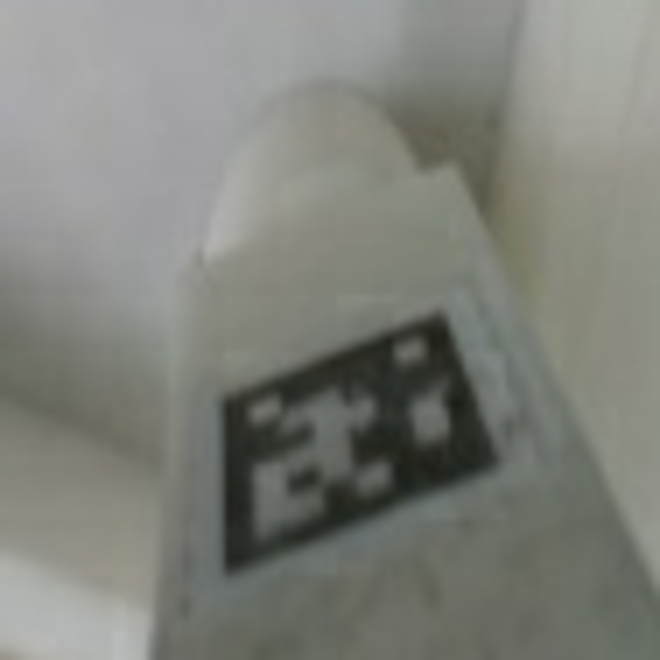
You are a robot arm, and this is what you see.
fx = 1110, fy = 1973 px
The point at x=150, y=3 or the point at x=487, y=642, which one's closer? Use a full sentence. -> Comparing how far the point at x=487, y=642 and the point at x=150, y=3 are from the camera, the nearer is the point at x=487, y=642.
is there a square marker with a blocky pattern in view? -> yes, there's one stuck on the flat pale surface.
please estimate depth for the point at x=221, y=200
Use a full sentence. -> The point at x=221, y=200 lies at roughly 5.7 in from the camera.
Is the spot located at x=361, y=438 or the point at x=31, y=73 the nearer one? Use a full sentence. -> Of the spot located at x=361, y=438 and the point at x=31, y=73, the lower depth value goes to the spot located at x=361, y=438.
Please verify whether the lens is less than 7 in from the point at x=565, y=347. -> yes
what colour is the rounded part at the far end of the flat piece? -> off-white or beige
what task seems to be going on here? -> can't tell from this photo
